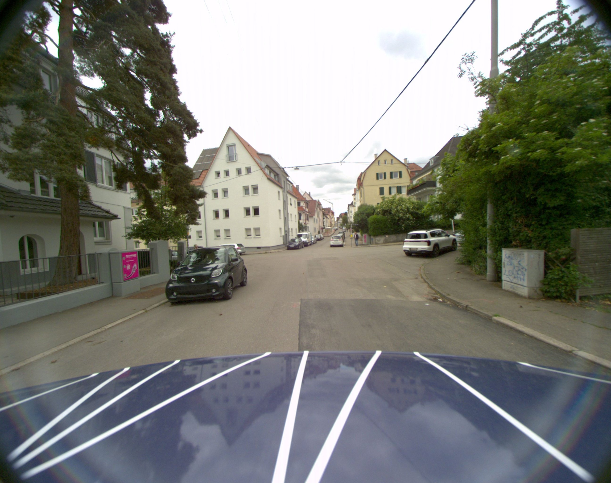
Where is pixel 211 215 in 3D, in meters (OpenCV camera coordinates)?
(-13.43, -3.96, 30.33)

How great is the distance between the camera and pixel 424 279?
8.22 metres

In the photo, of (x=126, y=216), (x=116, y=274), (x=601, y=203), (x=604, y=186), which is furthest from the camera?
(x=126, y=216)

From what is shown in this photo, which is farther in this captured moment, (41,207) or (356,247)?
(356,247)

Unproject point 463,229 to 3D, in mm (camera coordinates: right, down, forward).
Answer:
(6197, -552, 8479)

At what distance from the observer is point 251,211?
28.6 metres

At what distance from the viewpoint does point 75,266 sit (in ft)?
26.0

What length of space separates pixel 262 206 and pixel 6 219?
21.4m

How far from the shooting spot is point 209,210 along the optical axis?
1193 inches

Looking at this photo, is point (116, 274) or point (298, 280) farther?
point (298, 280)

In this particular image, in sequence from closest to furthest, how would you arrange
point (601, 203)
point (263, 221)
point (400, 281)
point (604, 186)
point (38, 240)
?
point (604, 186) < point (601, 203) < point (400, 281) < point (38, 240) < point (263, 221)

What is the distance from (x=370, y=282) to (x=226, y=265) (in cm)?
515

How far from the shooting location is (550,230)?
16.0 ft

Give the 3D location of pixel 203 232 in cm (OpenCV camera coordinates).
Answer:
(-1478, -165, 3083)

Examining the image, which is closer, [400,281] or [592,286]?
[592,286]

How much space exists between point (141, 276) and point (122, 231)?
26.9 feet

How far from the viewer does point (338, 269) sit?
438 inches

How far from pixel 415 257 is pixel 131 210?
19491 mm

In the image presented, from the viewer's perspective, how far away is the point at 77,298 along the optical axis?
18.6 feet

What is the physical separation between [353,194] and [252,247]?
49.6 metres

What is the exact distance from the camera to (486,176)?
524 centimetres

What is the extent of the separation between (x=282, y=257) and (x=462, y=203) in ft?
46.3

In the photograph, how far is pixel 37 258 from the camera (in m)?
10.7
